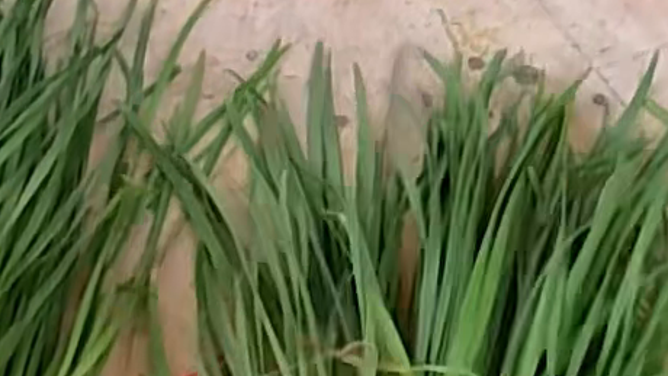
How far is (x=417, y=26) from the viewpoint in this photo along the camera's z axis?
1.906 feet

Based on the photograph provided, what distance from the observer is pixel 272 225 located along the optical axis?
0.467 metres

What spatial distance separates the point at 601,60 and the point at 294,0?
0.207m

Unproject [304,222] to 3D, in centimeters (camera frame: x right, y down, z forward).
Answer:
(-1.6, 1.8, 46.5)

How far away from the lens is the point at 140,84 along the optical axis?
56.0cm

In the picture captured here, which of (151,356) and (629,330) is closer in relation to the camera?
(629,330)

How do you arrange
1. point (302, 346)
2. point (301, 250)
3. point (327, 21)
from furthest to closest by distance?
point (327, 21) → point (301, 250) → point (302, 346)

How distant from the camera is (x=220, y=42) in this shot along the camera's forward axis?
0.584m

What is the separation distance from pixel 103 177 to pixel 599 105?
0.295 meters

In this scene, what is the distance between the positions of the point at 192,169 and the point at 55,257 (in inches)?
3.74

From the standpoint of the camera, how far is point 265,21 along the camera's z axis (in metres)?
0.594

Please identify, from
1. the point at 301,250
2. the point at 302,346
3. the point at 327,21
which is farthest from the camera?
the point at 327,21

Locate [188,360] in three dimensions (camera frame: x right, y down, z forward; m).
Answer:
(-0.073, 0.086, 0.447)

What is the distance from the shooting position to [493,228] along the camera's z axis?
0.436 metres

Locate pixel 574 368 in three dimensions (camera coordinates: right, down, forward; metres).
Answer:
(0.100, 0.074, 0.378)

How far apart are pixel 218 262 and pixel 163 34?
0.626ft

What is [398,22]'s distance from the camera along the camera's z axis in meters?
0.584

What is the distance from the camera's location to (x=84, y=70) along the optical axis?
55.8cm

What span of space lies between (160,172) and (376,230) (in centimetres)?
13.1

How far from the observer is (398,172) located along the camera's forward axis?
0.506 meters

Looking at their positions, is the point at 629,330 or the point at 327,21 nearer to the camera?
the point at 629,330

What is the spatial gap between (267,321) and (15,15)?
32.1 cm

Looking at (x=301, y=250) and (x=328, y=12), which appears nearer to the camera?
(x=301, y=250)
